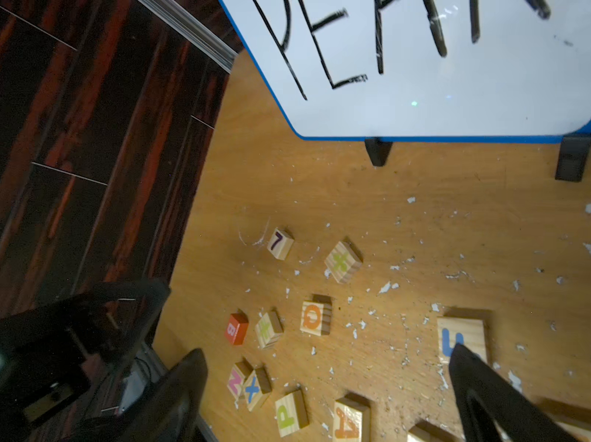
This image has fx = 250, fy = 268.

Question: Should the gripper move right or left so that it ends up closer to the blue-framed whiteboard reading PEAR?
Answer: Right

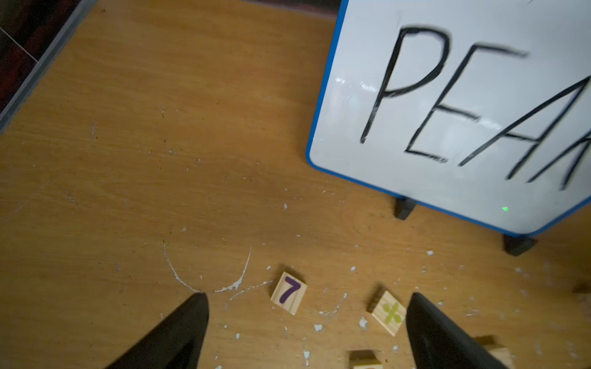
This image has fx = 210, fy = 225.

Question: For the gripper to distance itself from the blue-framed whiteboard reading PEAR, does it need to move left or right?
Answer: Left

